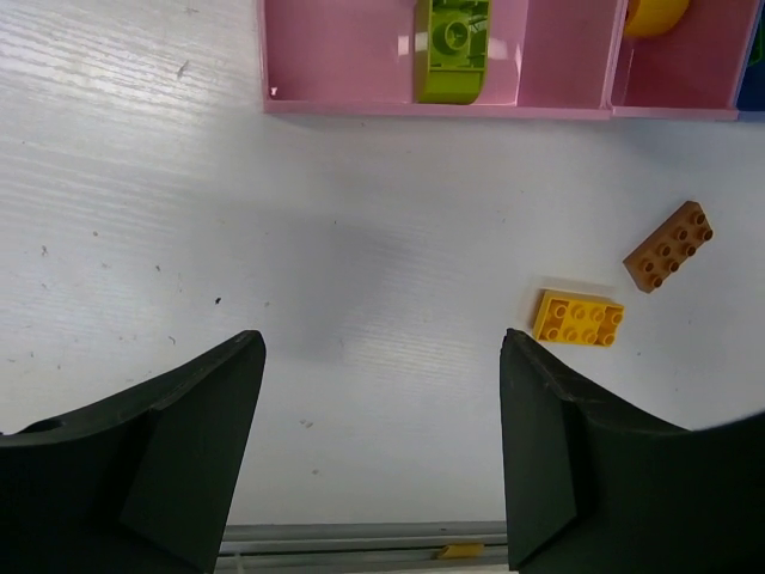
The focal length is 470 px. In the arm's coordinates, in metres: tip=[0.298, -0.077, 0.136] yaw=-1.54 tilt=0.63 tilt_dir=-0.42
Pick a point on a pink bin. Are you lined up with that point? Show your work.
Pink bin: at (336, 54)
Spot straight below the gripper: (305, 253)
Error right in the image: about 0.019 m
Error up in the image: about 0.101 m
Image right, in the arm's axes = (cos(yaw), sin(yaw)) = (cos(-1.54), sin(-1.54)) = (0.031, -1.000)
Image up, in the arm's axes = (-sin(yaw), cos(yaw)) = (1.000, 0.031)
Move = error right * image right + error up * image up = 0.019 * (0.031, -1.000) + 0.101 * (1.000, 0.031) = (0.102, -0.016) m
Target = tip + move = (0.298, -0.077) + (0.102, -0.016) = (0.400, -0.093) m
Length of the move = sqrt(0.102^2 + (-0.016)^2) = 0.103 m
Lined up (within 0.02 m)? 0.103 >= 0.02, so no
